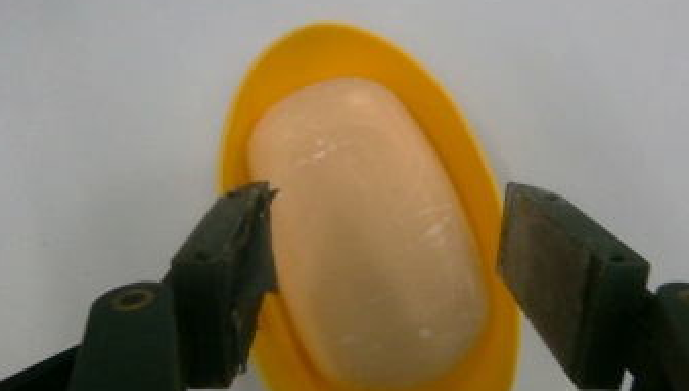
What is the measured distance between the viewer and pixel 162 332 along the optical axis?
6.0 cm

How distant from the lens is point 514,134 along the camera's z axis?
0.19 m

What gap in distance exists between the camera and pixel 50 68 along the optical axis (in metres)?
0.19

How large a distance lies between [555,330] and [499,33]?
0.519ft

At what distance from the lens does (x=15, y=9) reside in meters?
0.20

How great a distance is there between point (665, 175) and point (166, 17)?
0.745ft

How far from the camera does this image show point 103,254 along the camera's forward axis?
0.551 feet

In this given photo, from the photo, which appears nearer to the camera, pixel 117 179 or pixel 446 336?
pixel 446 336

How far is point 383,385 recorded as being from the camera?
14.0 centimetres

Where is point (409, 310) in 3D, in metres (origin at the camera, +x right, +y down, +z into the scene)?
(0.021, 0.036, 0.140)

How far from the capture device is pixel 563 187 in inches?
7.17

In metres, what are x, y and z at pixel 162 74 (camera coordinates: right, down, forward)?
(-0.078, -0.052, 0.189)

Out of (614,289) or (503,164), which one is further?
(503,164)

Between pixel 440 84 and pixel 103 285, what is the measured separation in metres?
0.16

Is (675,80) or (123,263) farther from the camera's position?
(675,80)

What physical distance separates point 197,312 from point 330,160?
0.09m

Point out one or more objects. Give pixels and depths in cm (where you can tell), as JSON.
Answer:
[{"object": "pale soap", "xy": [373, 246], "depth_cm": 14.4}, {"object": "yellow dish", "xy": [244, 129]}]

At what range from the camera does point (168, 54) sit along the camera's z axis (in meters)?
0.19
